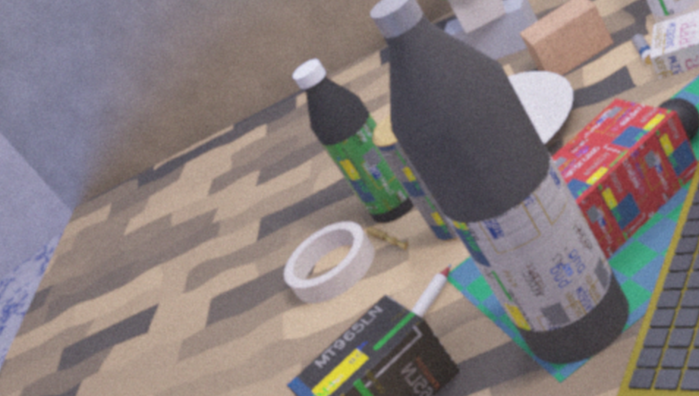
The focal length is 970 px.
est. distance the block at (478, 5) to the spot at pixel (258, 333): 467 mm
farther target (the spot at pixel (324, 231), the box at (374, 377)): The spot at pixel (324, 231)
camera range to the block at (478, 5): 1160 mm
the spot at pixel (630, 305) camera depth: 763 mm
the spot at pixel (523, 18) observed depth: 1166 mm
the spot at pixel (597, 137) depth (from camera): 844 mm
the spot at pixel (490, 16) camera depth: 1168 mm
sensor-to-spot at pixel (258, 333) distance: 1023 mm
